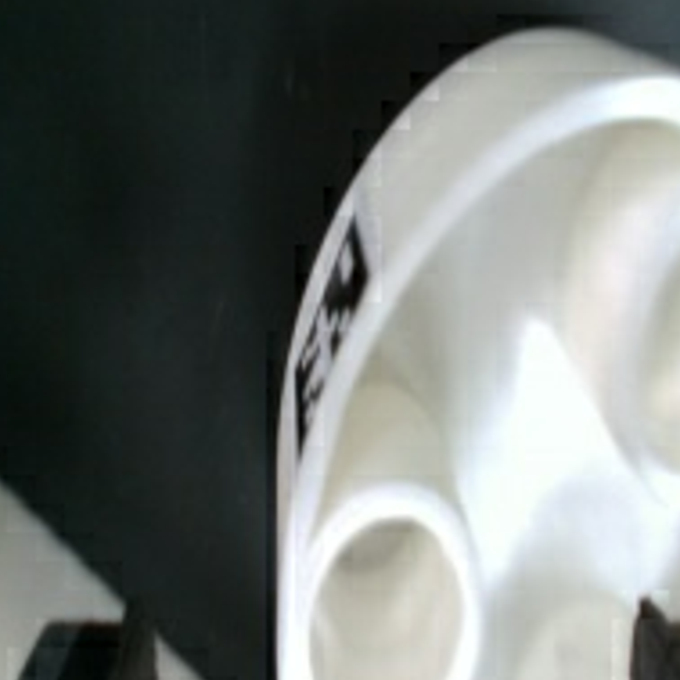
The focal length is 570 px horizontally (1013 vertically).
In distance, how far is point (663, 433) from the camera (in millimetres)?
103

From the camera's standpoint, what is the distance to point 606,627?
12.4 centimetres

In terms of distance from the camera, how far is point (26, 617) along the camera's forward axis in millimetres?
102

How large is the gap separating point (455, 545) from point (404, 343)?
2.4 cm

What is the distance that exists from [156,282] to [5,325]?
0.087 ft

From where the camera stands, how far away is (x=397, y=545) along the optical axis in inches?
4.67

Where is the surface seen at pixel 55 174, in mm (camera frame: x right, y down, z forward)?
(-48, -16, 99)

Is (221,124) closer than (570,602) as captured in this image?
Yes

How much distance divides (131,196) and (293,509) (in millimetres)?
42

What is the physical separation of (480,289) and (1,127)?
0.09 metres

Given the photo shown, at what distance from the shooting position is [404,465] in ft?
0.33

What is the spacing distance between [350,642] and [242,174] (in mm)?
56

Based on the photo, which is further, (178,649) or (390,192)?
(178,649)

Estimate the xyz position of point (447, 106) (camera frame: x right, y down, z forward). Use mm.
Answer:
(19, -23, 98)

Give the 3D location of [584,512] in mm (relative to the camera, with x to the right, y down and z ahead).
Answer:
(53, 21, 122)

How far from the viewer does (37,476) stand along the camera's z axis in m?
0.11

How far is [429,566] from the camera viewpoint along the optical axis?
0.11 meters

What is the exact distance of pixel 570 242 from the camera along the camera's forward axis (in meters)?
0.11

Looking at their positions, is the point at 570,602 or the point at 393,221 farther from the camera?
the point at 570,602

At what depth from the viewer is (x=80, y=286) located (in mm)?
104

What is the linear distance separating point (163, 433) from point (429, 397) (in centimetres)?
5.3
